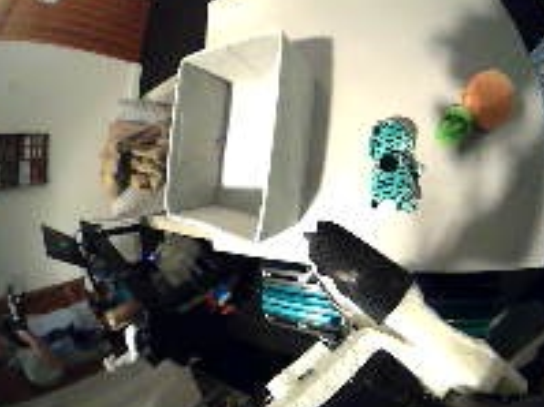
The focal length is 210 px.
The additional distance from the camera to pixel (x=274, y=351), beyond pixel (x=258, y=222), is 100.2 cm.
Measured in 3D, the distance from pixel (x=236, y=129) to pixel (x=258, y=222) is 23.6 cm.
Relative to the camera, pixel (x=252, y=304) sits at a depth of 147.4 cm.
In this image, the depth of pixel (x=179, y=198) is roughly 41.6 cm.
